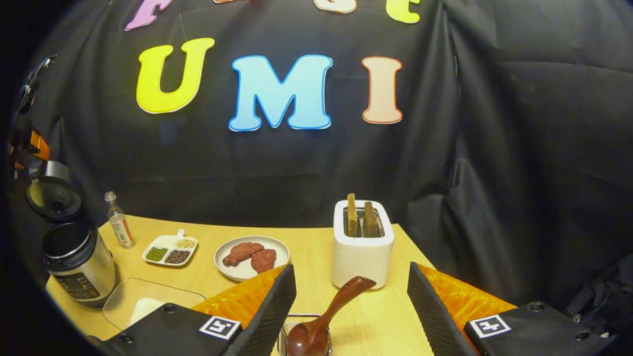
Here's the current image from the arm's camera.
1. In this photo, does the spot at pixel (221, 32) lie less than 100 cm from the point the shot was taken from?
Yes.
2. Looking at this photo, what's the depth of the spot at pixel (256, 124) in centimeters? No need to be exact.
Approx. 77 cm.
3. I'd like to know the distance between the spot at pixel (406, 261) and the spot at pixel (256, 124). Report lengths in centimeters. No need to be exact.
Approx. 68 cm.
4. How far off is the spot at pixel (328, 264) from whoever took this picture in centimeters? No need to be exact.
Approx. 56 cm.
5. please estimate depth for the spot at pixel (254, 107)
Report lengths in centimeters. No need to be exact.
Approx. 75 cm.
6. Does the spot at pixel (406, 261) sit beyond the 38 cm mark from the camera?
Yes.
